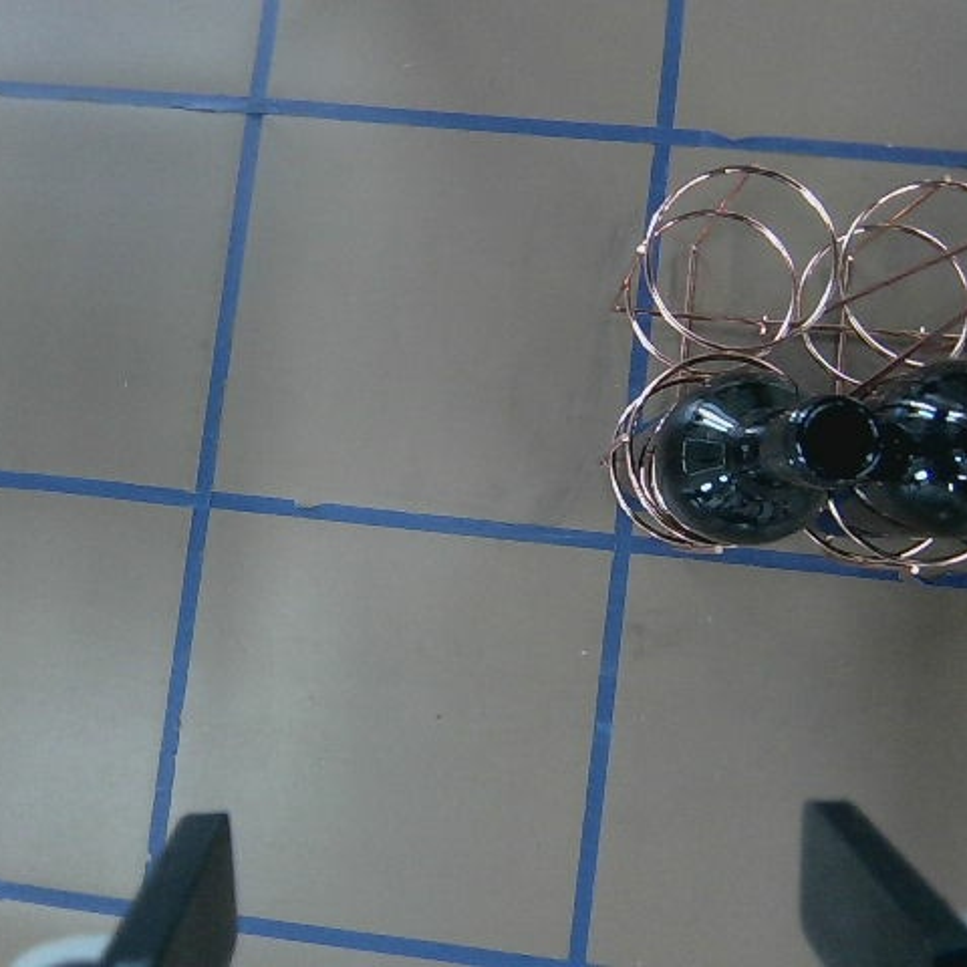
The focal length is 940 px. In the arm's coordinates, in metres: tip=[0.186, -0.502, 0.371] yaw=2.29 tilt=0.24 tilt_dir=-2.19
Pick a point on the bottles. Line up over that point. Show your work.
Bottles: at (740, 464)
Going straight down, the gripper lands at: (504, 662)
Offset right in the picture ≈ 0.089 m
Offset up in the picture ≈ 0.085 m
Picture right, in the arm's axes = (cos(yaw), sin(yaw)) = (cos(2.29), sin(2.29)) = (-0.659, 0.752)
Picture up, in the arm's axes = (-sin(yaw), cos(yaw)) = (-0.752, -0.659)
Move = offset right * picture right + offset up * picture up = 0.089 * (-0.659, 0.752) + 0.085 * (-0.752, -0.659) = (-0.123, 0.011) m
New position = tip + move = (0.186, -0.502) + (-0.123, 0.011) = (0.063, -0.491) m
Distance to move = sqrt((-0.123)^2 + 0.011^2) = 0.123 m
Lined up to begin with (within 0.02 m)? 0.123 >= 0.02, so no
